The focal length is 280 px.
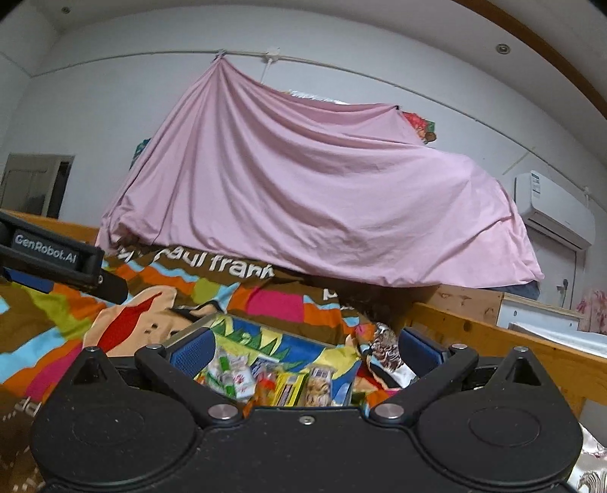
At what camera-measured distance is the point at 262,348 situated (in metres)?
0.59

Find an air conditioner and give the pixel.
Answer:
(554, 208)

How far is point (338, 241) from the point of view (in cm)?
83.0

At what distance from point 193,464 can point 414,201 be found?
857 millimetres

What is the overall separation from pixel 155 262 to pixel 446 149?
4.596ft

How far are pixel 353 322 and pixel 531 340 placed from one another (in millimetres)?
490

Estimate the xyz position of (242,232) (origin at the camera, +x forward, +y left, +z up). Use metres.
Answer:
(0.907, 0.208, 0.095)

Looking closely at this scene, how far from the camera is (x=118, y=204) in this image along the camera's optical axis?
0.88 m

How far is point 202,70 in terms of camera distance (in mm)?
1173

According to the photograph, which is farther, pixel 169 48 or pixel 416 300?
pixel 169 48

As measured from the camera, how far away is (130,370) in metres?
0.07

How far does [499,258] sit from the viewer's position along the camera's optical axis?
0.69 meters

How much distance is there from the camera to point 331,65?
48.18 inches

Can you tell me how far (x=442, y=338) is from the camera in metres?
0.61

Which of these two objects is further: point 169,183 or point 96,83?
point 96,83

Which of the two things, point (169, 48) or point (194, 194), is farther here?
point (169, 48)

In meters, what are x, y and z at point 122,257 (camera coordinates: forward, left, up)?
(0.749, 0.574, 0.013)

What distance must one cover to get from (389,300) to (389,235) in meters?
0.28
